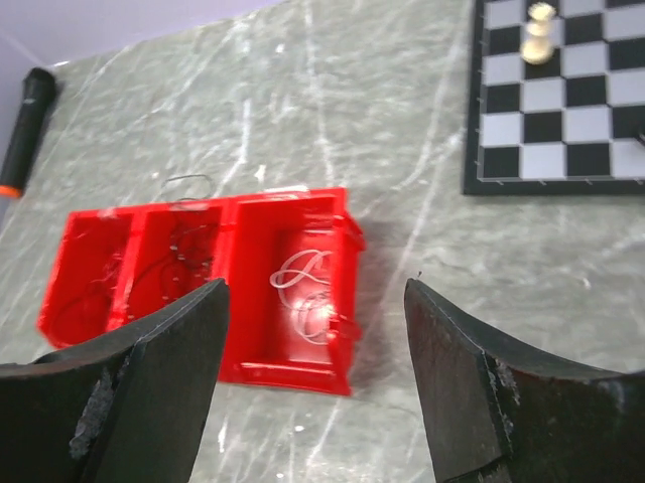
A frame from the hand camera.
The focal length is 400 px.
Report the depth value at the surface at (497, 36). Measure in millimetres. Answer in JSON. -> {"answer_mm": 414}
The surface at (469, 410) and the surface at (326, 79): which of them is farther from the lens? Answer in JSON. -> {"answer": "surface at (326, 79)"}
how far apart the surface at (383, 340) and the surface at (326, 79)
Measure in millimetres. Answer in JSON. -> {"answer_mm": 332}
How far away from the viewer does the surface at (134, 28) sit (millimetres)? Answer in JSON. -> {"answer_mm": 670}
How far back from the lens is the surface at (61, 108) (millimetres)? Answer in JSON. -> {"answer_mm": 709}
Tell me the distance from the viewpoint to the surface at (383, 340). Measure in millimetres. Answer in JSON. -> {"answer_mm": 379}
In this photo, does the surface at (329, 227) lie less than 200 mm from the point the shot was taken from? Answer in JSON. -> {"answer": false}
